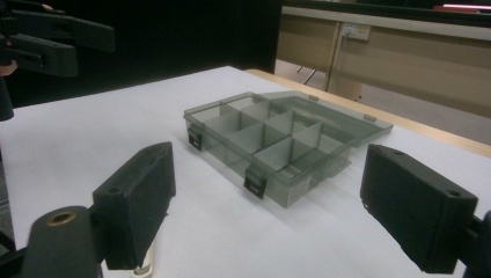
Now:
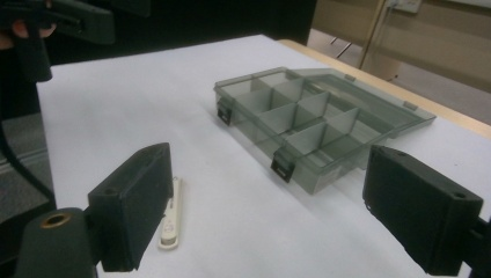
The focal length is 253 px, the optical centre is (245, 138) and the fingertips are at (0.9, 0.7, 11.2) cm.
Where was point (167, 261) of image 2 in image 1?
out of view
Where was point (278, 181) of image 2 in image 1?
[252, 198]
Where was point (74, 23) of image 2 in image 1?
[35, 59]
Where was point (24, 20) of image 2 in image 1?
out of view
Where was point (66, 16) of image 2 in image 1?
[27, 52]
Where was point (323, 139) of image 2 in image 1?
[292, 154]
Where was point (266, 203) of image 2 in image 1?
[242, 221]
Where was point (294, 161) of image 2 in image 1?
[265, 176]
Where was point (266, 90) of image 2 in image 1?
[235, 114]
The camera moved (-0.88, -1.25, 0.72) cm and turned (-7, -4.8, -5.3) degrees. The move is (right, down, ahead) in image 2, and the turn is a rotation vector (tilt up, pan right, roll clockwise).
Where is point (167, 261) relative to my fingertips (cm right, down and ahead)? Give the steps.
Same point in image 1: out of view, so can't triangulate
Depth by eye ~ 19.7 cm
Right of the camera = (x - centre x) * depth / focal length = (167 - 245) * 19.7 / 253 = -6.1 cm
Down from the camera = (y - centre y) * depth / focal length = (261 - 138) * 19.7 / 253 = 9.6 cm
Offset = (right, down, depth) - fingertips = (-6.1, 9.6, 19.7) - (0.9, 0.7, 11.2) = (-7.0, 8.9, 8.5) cm
Between the fingers? no
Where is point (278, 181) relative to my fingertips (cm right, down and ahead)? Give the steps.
Same point in image 1: (252, 198)
Lens distortion: small
Without the rotation = (252, 198) rotated by (7, 4.8, 5.3) degrees = (269, 168)
Disparity in y = 168 - 181 = -13 px
Pixels from centre = 168 - 138 = 30 px
Depth = (focal length * move down - pixels from centre * move ahead) / disparity = (253 * (-1.25) - 30 * 0.72) / (-13) = (-316.25 - 21.6) / (-13) = -337.85 / (-13) = 26.0 cm
Right of the camera = (x - centre x) * depth / focal length = (278 - 245) * 26.0 / 253 = 3.4 cm
Down from the camera = (y - centre y) * depth / focal length = (181 - 138) * 26.0 / 253 = 4.4 cm
Offset = (right, down, depth) - fingertips = (3.4, 4.4, 26.0) - (0.9, 0.7, 11.2) = (2.5, 3.7, 14.8) cm
Between the fingers? no
